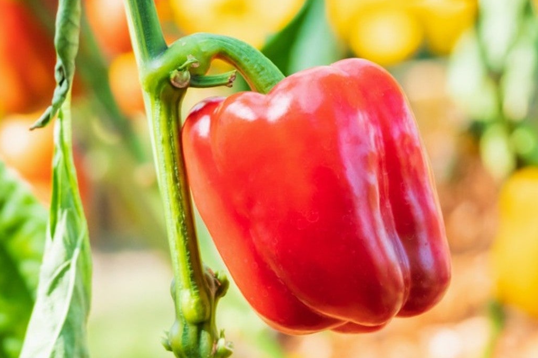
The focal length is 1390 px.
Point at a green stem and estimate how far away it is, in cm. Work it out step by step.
Pixel: (212, 50)
Edges: (159, 57), (284, 75)
Size in pixels = √((284 - 159)² + (75 - 57)²) = 126 px
True size ≈ 3.6 cm
Distance from the camera = focal length · true size / size in pixels = 1390 · 3.6 / 126 = 39.7 cm
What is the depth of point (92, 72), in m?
0.659
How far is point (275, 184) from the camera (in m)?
0.420
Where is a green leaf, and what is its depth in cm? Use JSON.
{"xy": [305, 37], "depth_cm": 72.6}
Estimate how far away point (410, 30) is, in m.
1.145
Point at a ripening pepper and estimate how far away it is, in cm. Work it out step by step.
Pixel: (321, 198)
Edges: (247, 92), (399, 315)
Size in pixels = √((399 - 247)² + (315 - 92)²) = 270 px
True size ≈ 8.2 cm
Distance from the camera = focal length · true size / size in pixels = 1390 · 8.2 / 270 = 42.2 cm
